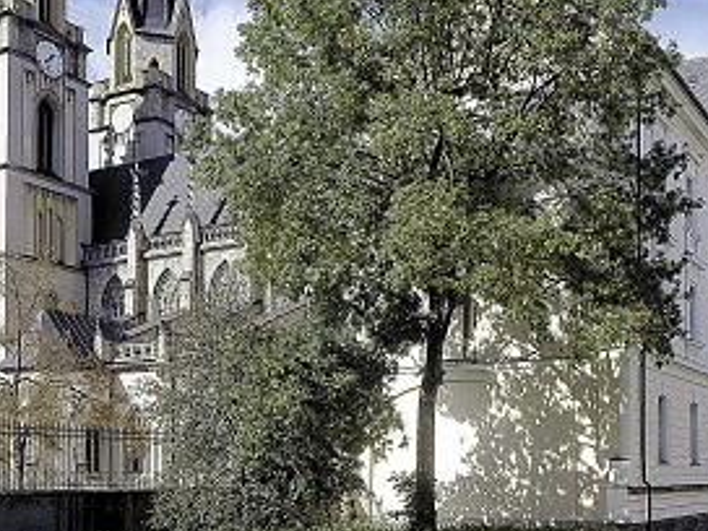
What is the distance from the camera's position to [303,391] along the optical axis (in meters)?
24.2

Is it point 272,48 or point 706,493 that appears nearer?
point 272,48

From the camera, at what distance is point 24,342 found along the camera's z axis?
45.2m

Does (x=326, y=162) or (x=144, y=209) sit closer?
(x=326, y=162)

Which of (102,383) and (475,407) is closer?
(475,407)

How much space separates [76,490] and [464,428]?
376 inches

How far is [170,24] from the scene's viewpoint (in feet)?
242

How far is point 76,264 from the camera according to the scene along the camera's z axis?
67.6 meters

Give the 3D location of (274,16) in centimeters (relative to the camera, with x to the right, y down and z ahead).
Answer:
(-142, -444, 2557)

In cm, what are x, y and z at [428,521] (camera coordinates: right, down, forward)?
(131, 443, 2562)

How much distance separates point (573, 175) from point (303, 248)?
4895mm

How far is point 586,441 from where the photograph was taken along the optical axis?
2854 centimetres

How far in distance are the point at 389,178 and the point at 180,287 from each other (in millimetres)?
37128

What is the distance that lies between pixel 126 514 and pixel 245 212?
538 cm

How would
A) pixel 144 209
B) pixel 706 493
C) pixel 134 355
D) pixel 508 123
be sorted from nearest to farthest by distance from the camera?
pixel 508 123, pixel 706 493, pixel 134 355, pixel 144 209

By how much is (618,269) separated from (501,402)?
601 cm

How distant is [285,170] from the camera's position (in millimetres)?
24682

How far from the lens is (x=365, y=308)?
2586cm

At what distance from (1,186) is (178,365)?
41627 millimetres

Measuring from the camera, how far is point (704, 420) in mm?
36103

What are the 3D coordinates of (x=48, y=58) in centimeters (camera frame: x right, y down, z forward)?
(-1394, -947, 6595)

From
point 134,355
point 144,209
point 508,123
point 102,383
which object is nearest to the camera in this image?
point 508,123

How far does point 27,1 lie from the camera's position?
64737 mm
